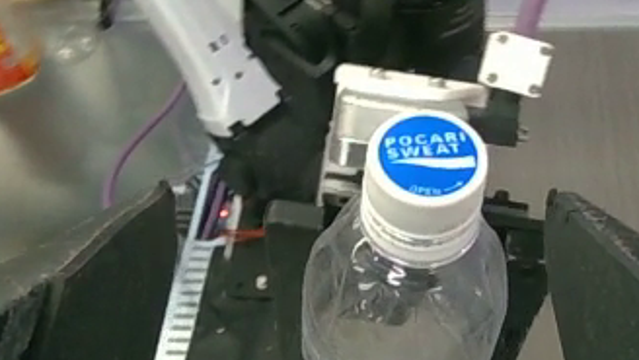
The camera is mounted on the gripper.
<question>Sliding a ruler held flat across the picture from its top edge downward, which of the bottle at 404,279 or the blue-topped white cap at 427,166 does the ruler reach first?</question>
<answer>the blue-topped white cap</answer>
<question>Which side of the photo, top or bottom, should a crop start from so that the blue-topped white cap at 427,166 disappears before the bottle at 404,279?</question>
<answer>top</answer>
